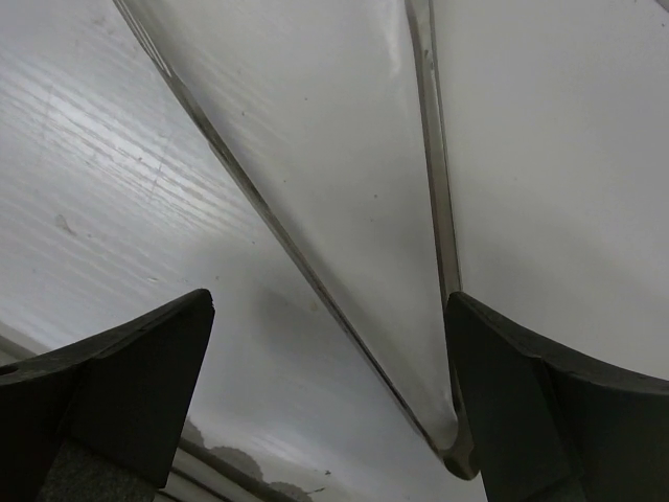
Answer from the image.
what's the real distance point (204, 264) to point (526, 140)
Roughly is fine. Spell it out. -> one hundred sixty-four millimetres
what's the real distance point (107, 230) to point (276, 87)
Roughly is fine. Spell it out. -> ninety-seven millimetres
what's the real distance point (447, 355) to point (53, 372)
Roughly is fine. Spell it out. -> one hundred seventy millimetres
Which of point (204, 264) and point (53, 372) is at the front, depth-wise? -> point (53, 372)
Quick one: depth of point (488, 196)? Roughly is fine. Spell it out. -> one hundred ninety-nine millimetres
How far is point (107, 230) from where the picture was taken? Roughly is fine. Spell it out. -> one hundred seventy-seven millimetres
How far is point (276, 87) from where the picture was taken? Roughly is fine. Spell it out. -> one hundred eighty-one millimetres
